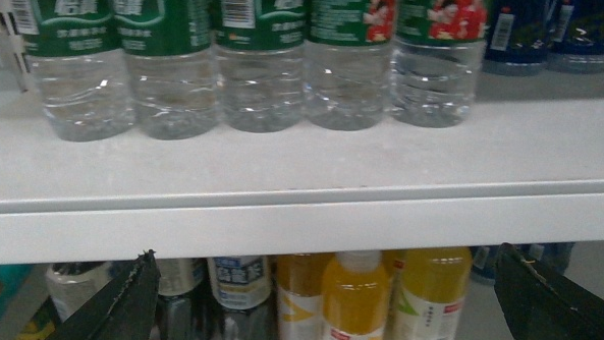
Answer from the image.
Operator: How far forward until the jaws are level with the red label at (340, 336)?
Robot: Roughly 18.5 cm.
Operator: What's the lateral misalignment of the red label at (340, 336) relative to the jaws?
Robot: Roughly 4.2 cm to the right.
